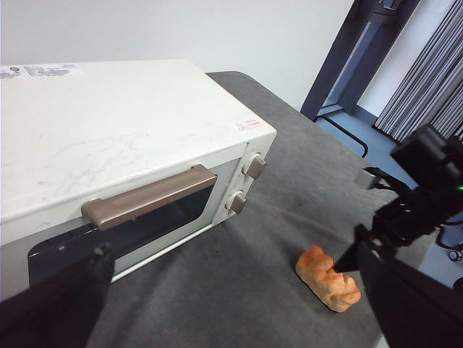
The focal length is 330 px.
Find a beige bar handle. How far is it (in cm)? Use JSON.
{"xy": [108, 213], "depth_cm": 27.0}
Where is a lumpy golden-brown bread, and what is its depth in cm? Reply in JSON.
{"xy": [336, 290], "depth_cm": 49.1}
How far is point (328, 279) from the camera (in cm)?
49.9
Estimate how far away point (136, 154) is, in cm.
31.8
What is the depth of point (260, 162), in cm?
45.5
